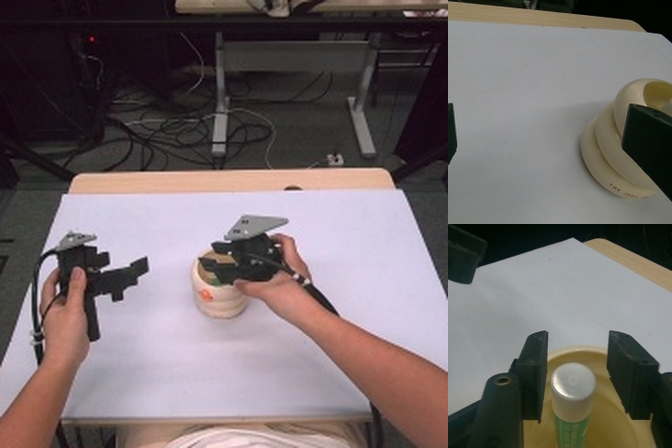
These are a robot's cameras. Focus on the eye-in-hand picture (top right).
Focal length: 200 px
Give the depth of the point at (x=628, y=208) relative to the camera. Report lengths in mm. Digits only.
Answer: 238
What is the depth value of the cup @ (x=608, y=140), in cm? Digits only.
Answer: 20.5
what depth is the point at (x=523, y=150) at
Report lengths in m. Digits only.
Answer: 0.223
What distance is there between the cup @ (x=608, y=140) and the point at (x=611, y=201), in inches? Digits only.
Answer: 3.0
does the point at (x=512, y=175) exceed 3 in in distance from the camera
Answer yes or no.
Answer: Yes
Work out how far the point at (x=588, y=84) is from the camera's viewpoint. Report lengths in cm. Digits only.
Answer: 34.5
